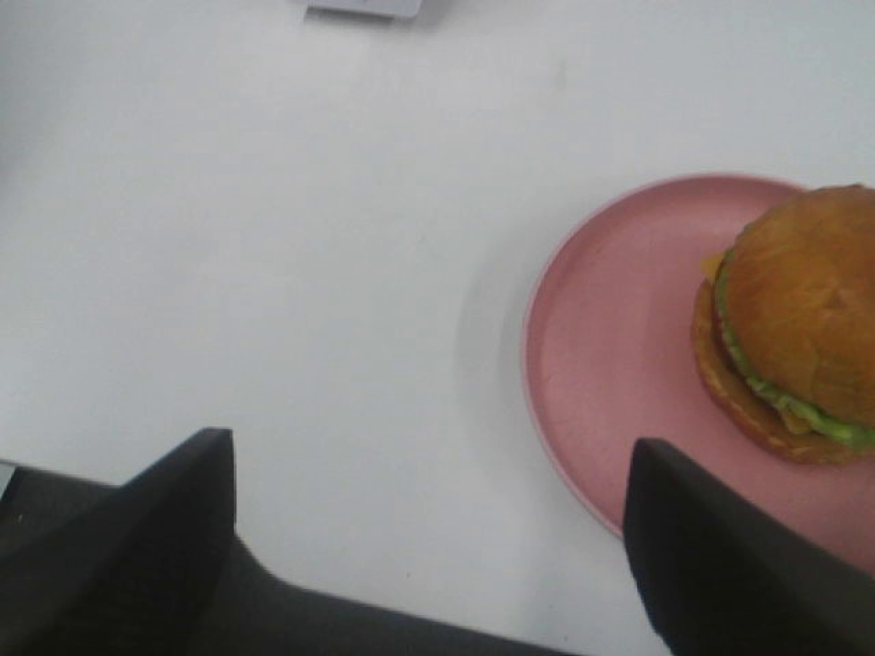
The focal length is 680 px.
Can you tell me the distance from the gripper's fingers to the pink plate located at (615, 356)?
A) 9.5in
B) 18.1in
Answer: A)
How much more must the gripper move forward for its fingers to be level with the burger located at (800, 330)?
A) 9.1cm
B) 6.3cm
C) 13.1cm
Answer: C)
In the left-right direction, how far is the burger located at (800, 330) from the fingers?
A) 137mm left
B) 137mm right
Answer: B)
